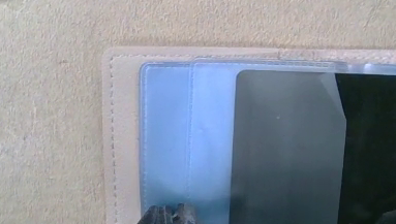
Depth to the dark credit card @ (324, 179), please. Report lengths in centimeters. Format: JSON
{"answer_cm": 15.2}

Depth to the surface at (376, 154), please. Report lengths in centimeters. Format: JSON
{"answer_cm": 15.4}

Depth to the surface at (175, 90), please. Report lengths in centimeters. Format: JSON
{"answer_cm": 15.4}

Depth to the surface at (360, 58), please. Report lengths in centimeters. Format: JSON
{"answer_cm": 15.9}

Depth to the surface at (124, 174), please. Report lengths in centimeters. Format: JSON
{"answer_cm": 15.5}

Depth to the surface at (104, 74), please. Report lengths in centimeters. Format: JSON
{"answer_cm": 15.6}

